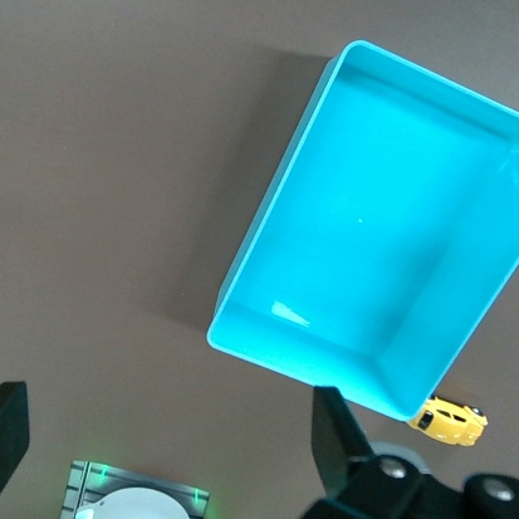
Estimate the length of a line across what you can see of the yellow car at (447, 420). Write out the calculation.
Actual span: about 5.1 cm
Edges: (441, 442), (453, 402)
Apparent span = sqrt((453 - 441)^2 + (442 - 402)^2) = 42 px
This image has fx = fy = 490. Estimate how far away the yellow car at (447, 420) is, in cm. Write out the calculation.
Distance = focal length * actual span / apparent span = 490 * 5.1 / 42 = 59.5 cm
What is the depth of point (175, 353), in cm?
61.6
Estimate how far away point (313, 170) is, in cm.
53.9
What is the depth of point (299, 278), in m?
0.58
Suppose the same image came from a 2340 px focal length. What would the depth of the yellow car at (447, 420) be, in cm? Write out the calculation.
Distance = focal length * actual span / apparent span = 2340 * 5.1 / 42 = 284.1 cm
